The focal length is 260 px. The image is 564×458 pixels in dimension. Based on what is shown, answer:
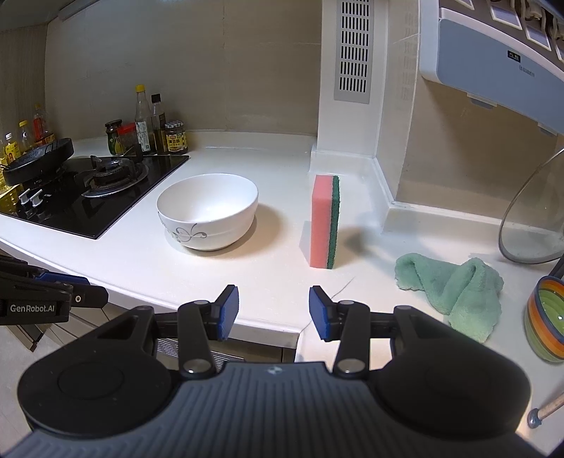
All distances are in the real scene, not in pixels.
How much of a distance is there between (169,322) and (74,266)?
0.397m

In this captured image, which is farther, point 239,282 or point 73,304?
point 239,282

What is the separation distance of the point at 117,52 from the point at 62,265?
2.396ft

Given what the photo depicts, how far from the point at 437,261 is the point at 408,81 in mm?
274

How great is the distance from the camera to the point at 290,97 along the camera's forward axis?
667 millimetres

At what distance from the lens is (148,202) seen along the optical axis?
51.5 cm

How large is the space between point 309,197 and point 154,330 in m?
0.473

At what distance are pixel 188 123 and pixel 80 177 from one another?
0.375m

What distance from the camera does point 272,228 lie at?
1.458 ft

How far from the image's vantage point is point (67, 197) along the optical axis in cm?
53.7

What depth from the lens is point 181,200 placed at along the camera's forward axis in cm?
42.9

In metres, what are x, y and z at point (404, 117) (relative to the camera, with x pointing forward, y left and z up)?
(0.356, -0.200, 0.175)

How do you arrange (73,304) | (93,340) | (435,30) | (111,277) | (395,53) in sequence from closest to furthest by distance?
(93,340) < (73,304) < (435,30) < (111,277) < (395,53)

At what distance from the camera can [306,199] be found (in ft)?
1.729

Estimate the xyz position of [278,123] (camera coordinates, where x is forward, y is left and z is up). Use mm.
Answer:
(717, -8, 300)

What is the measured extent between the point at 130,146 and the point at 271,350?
0.752 meters

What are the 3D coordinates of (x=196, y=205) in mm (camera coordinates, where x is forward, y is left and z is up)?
(450, 138, 42)

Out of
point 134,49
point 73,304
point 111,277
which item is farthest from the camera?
point 134,49

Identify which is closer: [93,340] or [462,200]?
[93,340]

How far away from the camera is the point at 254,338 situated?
0.304 metres

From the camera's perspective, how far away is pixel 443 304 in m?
0.286

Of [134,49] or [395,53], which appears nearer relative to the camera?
[395,53]

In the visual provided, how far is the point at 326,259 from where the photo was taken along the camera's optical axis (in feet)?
1.169
